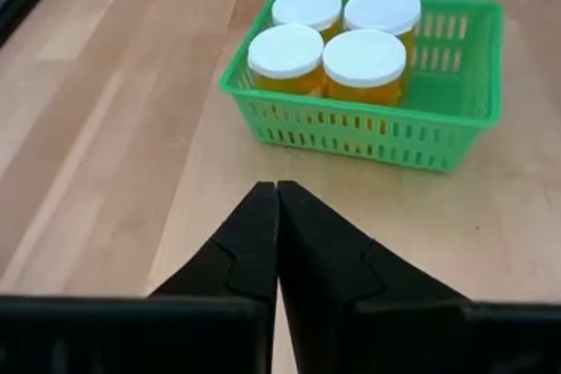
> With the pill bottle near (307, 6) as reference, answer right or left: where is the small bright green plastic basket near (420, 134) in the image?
right
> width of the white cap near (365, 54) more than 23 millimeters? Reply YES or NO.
YES
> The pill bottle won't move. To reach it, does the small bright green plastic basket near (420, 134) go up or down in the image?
up
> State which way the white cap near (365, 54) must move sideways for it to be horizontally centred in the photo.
left
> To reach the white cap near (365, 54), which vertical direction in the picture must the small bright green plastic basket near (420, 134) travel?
up
